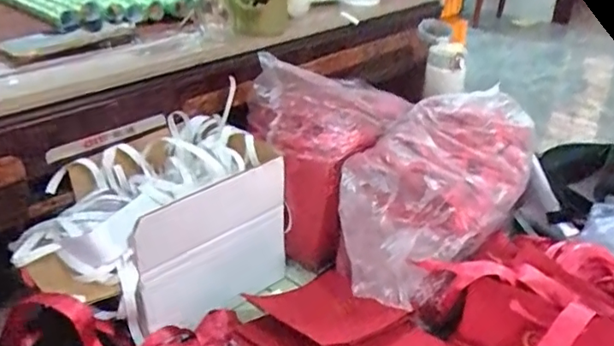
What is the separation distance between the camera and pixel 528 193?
31.20 inches

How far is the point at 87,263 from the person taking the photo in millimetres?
515

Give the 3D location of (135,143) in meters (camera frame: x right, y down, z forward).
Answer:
(-0.203, -0.035, 0.650)

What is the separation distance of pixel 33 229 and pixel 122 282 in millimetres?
110

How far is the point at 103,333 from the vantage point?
0.565 m

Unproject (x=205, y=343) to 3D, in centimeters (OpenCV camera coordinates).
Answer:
(-10.4, 17.6, 56.5)

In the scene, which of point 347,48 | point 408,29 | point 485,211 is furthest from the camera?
point 408,29

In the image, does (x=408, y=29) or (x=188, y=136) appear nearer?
(x=188, y=136)

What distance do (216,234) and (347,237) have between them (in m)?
0.139

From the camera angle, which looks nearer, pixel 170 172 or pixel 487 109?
pixel 170 172

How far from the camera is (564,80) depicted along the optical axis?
8.399 ft

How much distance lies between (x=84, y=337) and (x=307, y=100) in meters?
0.342

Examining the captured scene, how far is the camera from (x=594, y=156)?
2.600 feet

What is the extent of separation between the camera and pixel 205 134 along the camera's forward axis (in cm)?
65.7

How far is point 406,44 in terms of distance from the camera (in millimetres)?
964

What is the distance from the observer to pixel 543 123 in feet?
8.588

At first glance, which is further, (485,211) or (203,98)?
(203,98)

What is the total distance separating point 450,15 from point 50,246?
1.796 metres

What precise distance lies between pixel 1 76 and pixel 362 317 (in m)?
0.457

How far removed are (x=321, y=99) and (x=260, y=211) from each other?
0.153 metres

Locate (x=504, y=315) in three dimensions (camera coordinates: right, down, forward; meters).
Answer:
(0.180, 0.130, 0.502)

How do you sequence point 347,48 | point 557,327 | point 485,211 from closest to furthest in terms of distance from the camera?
point 557,327, point 485,211, point 347,48

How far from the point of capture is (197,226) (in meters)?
0.550
